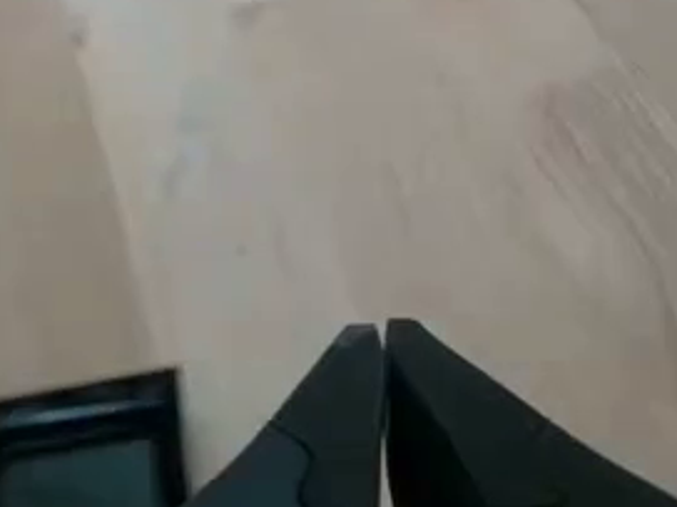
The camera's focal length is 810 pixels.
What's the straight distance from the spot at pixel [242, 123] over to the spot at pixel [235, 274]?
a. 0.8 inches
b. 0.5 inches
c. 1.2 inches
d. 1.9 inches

d

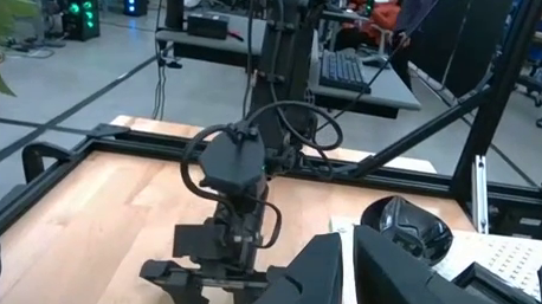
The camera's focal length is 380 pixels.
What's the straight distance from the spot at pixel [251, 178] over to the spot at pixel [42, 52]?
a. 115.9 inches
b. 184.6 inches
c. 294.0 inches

b

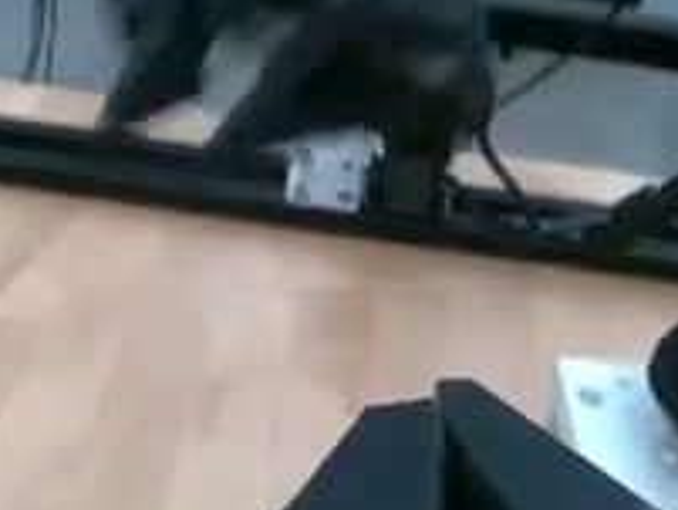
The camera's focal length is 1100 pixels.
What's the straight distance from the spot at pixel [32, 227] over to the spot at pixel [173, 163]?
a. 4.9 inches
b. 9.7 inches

a

